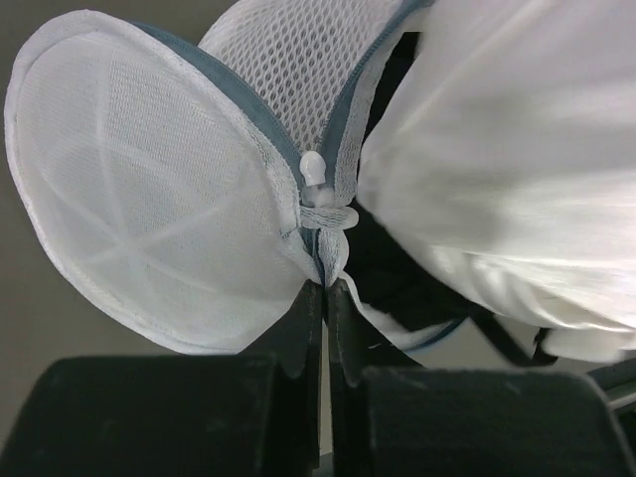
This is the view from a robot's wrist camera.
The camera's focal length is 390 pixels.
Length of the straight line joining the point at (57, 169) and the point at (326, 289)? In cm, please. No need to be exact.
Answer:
12 centimetres
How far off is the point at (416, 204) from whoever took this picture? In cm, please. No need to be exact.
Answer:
18 centimetres
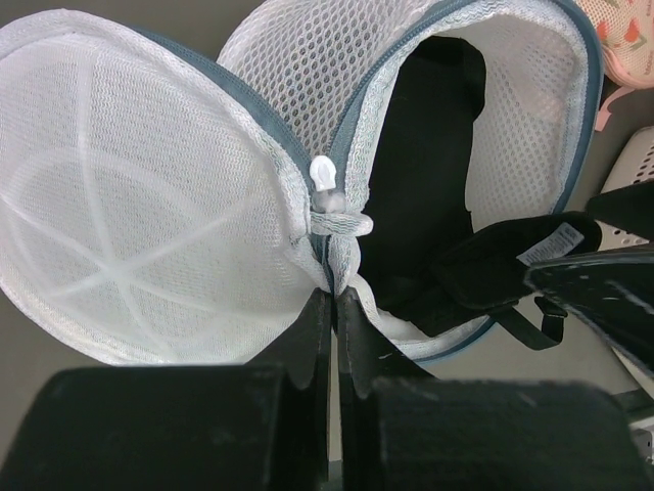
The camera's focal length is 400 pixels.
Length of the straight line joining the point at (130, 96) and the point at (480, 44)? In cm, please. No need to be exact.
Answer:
16 centimetres
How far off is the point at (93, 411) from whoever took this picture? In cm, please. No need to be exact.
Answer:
3 centimetres
